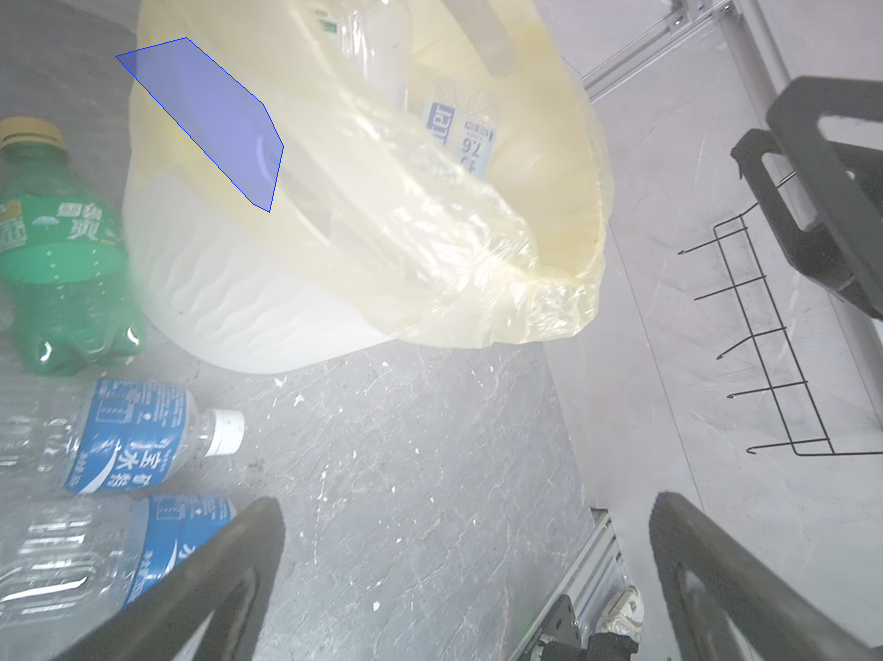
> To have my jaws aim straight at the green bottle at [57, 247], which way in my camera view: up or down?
up
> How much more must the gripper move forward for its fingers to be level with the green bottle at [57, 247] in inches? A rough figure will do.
6 inches
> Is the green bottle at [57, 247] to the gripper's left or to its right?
left
